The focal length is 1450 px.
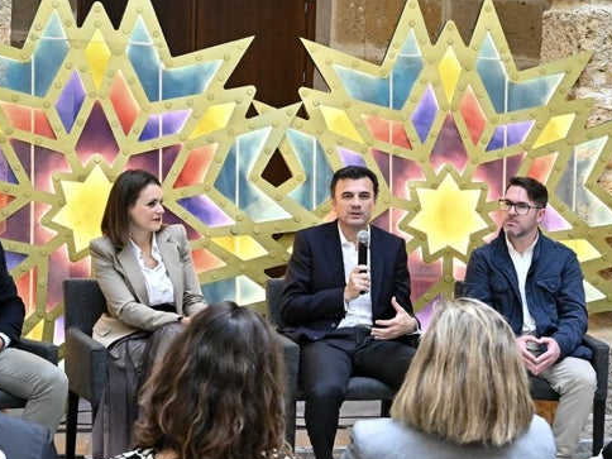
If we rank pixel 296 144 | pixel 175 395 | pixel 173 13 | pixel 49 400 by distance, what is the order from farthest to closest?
pixel 173 13
pixel 296 144
pixel 49 400
pixel 175 395

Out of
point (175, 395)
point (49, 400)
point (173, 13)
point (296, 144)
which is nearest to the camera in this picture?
point (175, 395)

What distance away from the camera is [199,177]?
6.25 meters

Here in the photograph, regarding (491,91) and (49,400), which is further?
(491,91)

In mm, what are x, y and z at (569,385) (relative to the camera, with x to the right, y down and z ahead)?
(1038, 613, 5665)

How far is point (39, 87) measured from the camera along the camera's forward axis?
603 centimetres

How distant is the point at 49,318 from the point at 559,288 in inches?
83.6

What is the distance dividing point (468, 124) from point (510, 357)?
3361mm

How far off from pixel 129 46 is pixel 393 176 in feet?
4.29

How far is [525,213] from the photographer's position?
5939 mm

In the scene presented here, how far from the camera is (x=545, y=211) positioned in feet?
21.9

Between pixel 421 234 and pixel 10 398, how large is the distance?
2.11 m

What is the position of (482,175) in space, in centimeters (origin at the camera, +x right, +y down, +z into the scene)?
(81, -25, 659)

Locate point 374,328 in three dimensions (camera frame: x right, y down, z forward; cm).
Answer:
(28, 40, 579)

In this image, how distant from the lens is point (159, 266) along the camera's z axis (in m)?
5.75

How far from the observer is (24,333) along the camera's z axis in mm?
6032

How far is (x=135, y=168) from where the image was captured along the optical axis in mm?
6025

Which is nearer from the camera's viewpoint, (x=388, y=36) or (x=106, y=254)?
(x=106, y=254)

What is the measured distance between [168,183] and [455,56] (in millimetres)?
1440

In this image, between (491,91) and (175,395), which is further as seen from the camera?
(491,91)

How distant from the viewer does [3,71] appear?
5960 millimetres

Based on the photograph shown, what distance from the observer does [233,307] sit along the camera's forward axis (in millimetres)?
3168

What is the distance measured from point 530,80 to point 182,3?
213cm
